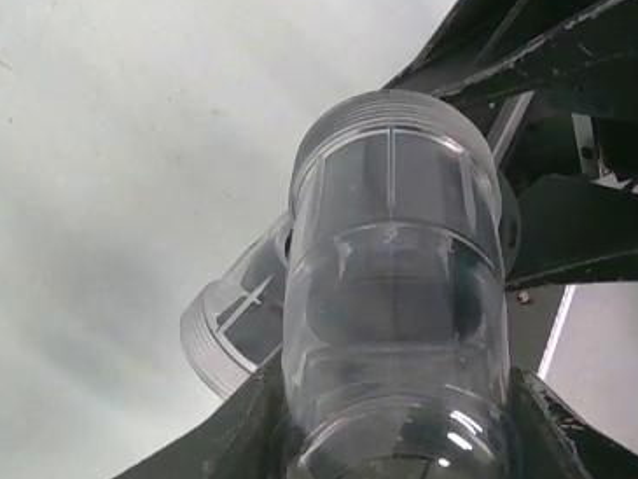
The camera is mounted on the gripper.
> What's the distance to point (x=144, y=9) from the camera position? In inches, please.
Roughly 15.8 in from the viewpoint.
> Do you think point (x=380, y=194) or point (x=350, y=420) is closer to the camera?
That would be point (x=350, y=420).
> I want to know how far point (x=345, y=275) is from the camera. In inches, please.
Estimated at 5.2 in.
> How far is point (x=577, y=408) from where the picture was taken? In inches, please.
20.2 in, roughly.
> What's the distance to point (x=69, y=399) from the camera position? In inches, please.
That's 12.5 in.
